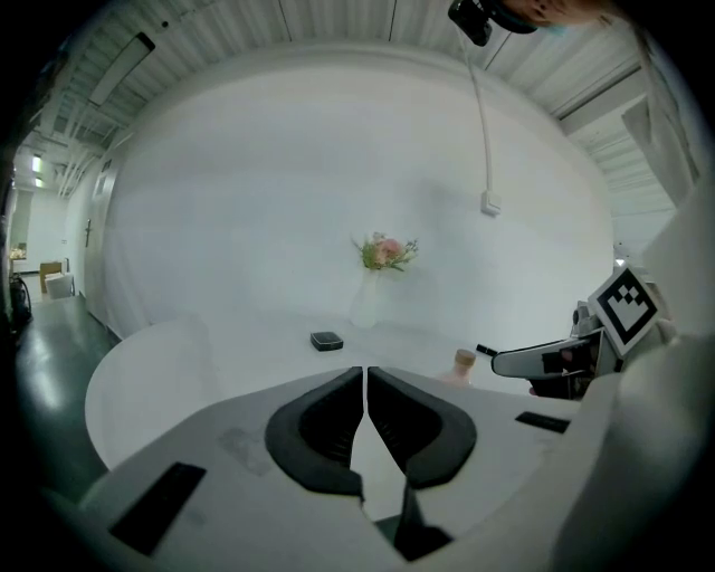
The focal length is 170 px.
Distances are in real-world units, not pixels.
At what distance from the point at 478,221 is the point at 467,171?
22.9 cm

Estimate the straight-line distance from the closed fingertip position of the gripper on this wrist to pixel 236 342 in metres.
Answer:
0.34

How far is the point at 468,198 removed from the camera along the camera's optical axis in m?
0.58

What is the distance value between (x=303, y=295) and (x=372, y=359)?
367 mm

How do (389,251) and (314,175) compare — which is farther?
(314,175)

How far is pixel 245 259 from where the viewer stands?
59.2 centimetres

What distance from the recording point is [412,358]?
0.39 meters

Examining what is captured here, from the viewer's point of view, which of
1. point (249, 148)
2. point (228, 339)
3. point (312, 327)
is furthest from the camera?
point (249, 148)

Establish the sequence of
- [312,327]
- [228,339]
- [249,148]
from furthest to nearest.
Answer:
[249,148]
[312,327]
[228,339]

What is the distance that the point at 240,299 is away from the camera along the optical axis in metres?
0.61

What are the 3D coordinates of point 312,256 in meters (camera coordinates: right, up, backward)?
(-0.174, 0.108, -0.596)

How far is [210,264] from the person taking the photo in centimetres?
59.0

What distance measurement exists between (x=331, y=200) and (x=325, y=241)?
157 mm

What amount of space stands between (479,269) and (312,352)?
0.69m

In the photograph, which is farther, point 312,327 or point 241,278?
point 241,278

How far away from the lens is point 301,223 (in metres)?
0.58

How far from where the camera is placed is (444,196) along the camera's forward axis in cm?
58.2

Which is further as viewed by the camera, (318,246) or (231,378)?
(318,246)

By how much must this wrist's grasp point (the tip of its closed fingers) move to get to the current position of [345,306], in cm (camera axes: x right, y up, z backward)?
(-6.0, -2.3, -50.5)

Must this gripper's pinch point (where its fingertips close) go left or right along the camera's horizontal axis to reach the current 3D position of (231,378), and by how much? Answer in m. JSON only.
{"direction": "left", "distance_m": 0.206}

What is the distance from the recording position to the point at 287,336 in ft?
1.28

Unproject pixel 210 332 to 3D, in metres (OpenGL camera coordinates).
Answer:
(-0.341, -0.107, -0.305)

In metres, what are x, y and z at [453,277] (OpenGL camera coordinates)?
(0.365, 0.032, -0.615)

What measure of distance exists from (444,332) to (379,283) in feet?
1.11

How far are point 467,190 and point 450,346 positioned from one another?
24.59 inches

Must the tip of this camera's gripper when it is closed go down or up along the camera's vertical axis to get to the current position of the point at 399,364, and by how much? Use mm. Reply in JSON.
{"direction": "down", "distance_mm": 124}

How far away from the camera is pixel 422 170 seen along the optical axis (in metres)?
0.57
